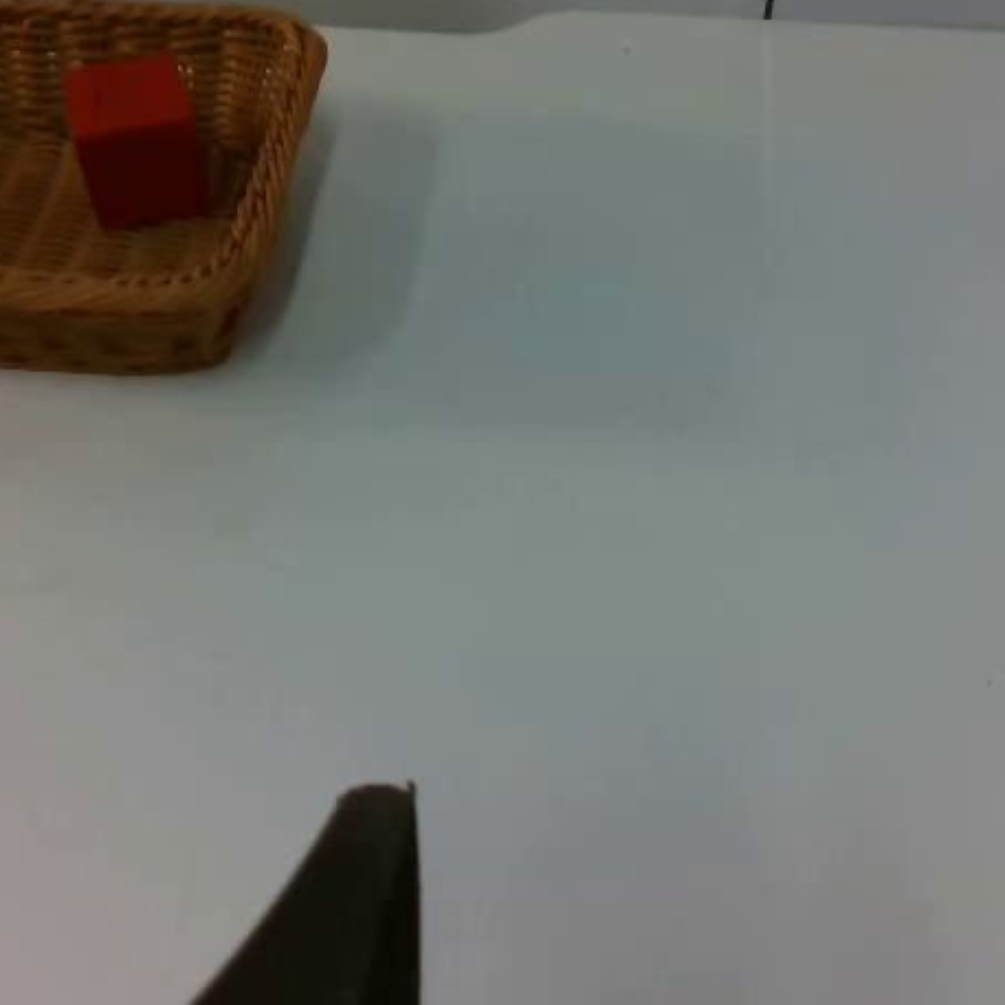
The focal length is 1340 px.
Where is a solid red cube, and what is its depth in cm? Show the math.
Pixel: (128, 108)
Endpoints: (123, 61), (151, 224)
Apparent size = √((151 - 123)² + (224 - 61)²) = 165 px
True size ≈ 6.8 cm
Distance = focal length × true size / apparent size = 1340 × 6.8 / 165 = 55.2 cm
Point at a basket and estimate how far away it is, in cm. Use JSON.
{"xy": [157, 302], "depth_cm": 48.3}
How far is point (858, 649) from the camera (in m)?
0.459
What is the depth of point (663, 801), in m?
0.422
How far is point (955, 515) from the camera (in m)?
0.496
